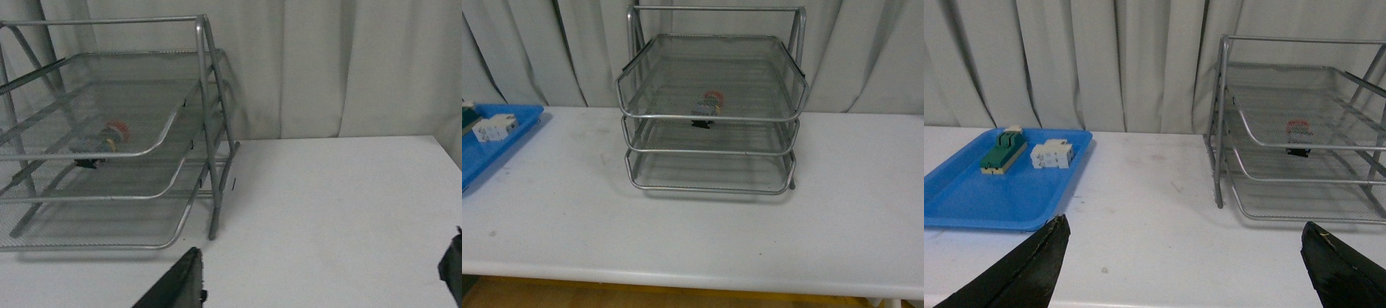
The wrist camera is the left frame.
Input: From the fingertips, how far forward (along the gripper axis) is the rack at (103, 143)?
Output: 12.5 inches
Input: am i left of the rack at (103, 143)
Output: No
